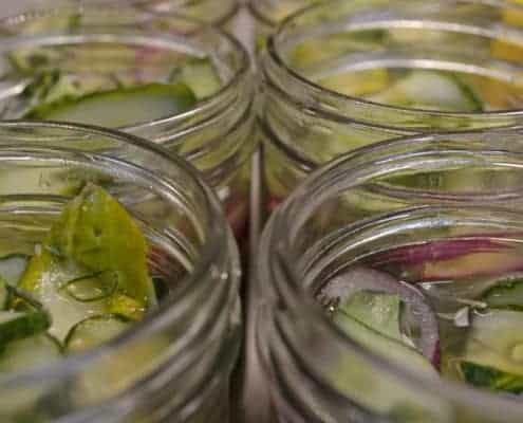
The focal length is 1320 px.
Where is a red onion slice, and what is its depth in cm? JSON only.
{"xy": [437, 251], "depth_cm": 28.7}
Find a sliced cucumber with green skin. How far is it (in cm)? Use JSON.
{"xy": [120, 105], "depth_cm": 33.2}
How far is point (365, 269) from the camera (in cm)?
28.2
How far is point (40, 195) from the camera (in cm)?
28.7
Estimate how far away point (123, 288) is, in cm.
26.8
